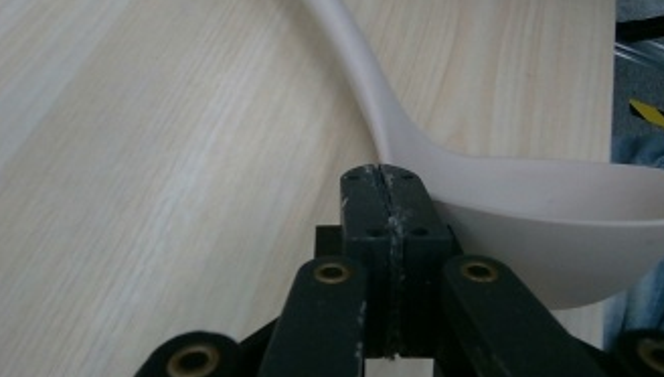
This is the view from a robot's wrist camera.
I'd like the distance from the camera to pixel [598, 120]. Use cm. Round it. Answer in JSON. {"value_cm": 18}
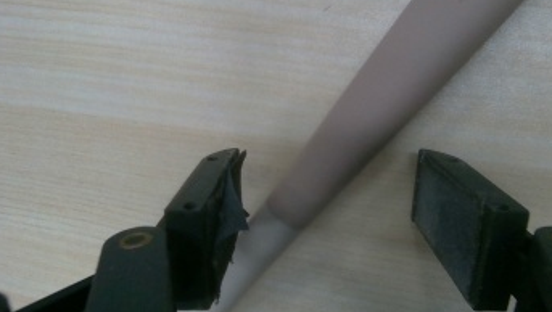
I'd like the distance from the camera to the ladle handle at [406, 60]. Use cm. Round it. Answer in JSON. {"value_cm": 10}
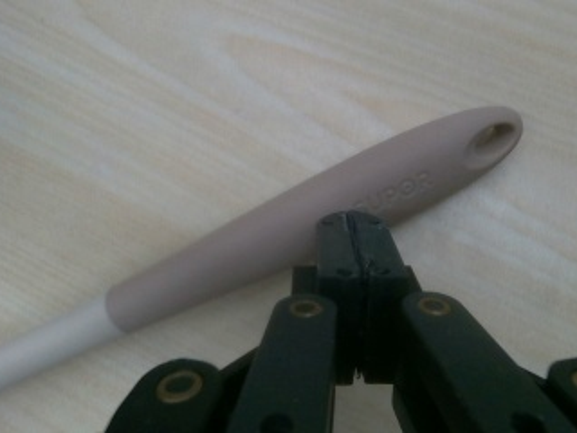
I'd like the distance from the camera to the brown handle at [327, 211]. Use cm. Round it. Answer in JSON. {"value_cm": 9}
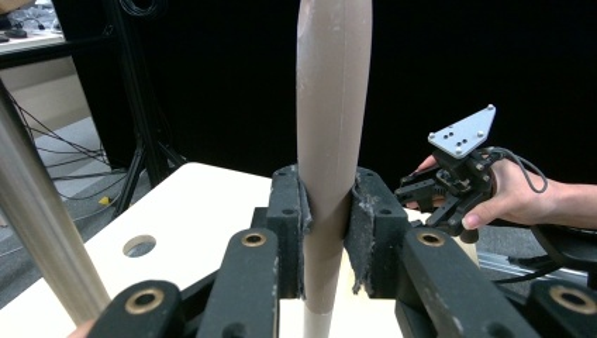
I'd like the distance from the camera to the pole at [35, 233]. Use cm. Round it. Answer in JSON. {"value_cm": 12}
